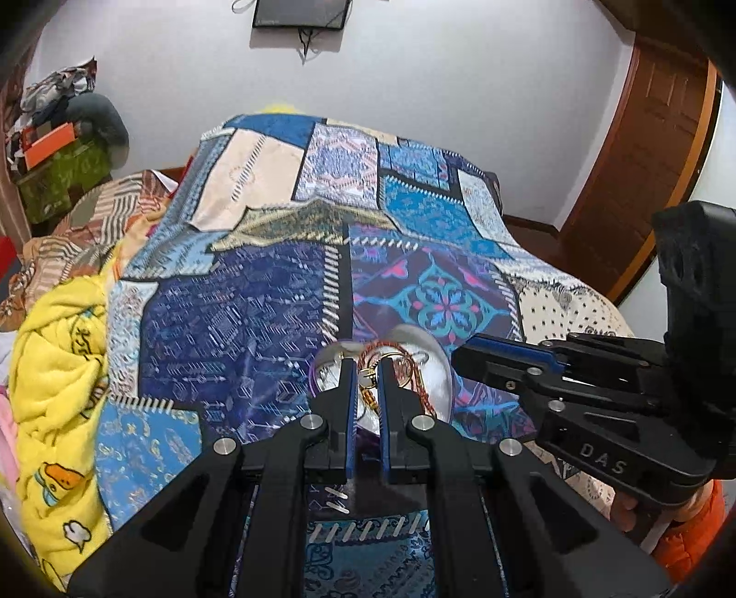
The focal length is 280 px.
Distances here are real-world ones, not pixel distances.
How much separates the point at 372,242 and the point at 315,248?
2.60 inches

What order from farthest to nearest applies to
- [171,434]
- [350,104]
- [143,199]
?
1. [350,104]
2. [143,199]
3. [171,434]

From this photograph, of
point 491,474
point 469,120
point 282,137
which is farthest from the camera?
point 469,120

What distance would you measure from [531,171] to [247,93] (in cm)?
175.5

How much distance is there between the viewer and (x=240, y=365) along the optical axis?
190mm

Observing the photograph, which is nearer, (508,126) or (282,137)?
(282,137)

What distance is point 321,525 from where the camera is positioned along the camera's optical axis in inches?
5.03

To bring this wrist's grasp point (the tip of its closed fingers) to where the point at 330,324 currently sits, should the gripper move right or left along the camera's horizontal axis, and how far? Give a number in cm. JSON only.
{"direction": "left", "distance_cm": 3.1}

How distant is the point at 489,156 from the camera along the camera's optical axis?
144.1 cm

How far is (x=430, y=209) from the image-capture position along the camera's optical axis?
1.927 feet

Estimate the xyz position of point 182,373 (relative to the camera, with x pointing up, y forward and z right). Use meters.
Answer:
(-0.064, 0.193, -0.156)

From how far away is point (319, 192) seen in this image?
0.50 metres

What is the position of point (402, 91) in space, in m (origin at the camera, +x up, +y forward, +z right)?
(1.002, 1.115, 0.160)

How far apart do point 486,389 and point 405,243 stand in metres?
0.19

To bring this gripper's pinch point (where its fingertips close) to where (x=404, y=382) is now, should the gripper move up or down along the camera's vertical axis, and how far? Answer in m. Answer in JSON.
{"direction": "down", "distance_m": 0.023}

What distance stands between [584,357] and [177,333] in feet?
1.00

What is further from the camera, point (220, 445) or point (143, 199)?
point (143, 199)

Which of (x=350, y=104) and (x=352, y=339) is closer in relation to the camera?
(x=352, y=339)

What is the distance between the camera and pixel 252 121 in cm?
53.1

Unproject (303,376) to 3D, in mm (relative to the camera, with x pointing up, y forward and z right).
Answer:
(-57, 194, -47)

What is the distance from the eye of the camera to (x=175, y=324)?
8.38 inches

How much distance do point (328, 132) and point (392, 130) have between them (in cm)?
81.6

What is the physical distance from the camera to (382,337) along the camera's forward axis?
0.771 feet

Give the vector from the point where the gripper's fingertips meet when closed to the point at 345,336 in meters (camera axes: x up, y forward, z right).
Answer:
(0.002, 0.094, -0.019)

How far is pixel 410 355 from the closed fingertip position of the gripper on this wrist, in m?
0.07

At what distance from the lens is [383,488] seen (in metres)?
0.15

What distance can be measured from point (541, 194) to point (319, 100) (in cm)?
161.3
